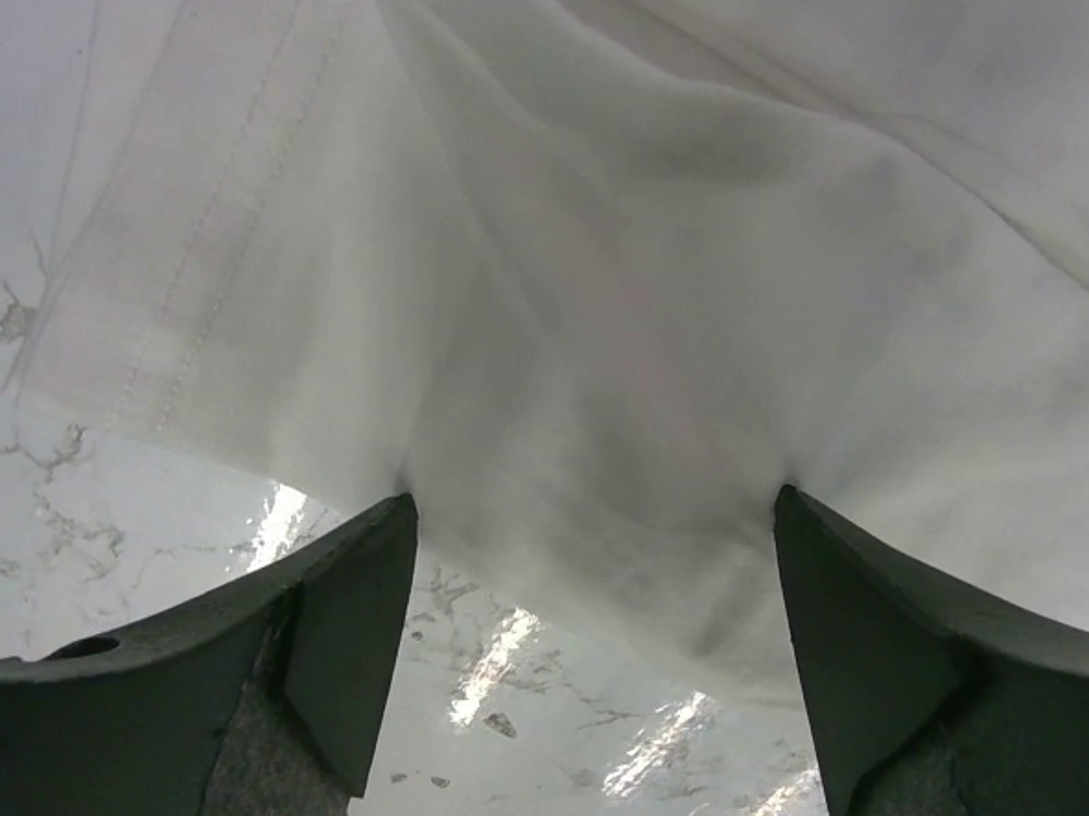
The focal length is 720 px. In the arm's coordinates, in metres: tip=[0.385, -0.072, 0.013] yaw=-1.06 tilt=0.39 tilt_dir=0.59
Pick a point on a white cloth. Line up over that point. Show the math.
White cloth: pixel (583, 262)
Where the gripper would land: (592, 509)
Offset right in the picture ≈ -0.001 m
Offset up in the picture ≈ 0.052 m
Picture right, in the arm's axes = (cos(yaw), sin(yaw)) = (cos(-1.06), sin(-1.06)) = (0.489, -0.872)
Picture up, in the arm's axes = (-sin(yaw), cos(yaw)) = (0.872, 0.489)
Move = offset right × picture right + offset up × picture up = -0.001 × (0.489, -0.872) + 0.052 × (0.872, 0.489) = (0.045, 0.026) m
New position = tip + move = (0.385, -0.072) + (0.045, 0.026) = (0.430, -0.046) m
Distance to move = √(0.045² + 0.026²) = 0.052 m
Already lined up (within 0.02 m)? 0.052 ≥ 0.02, so no
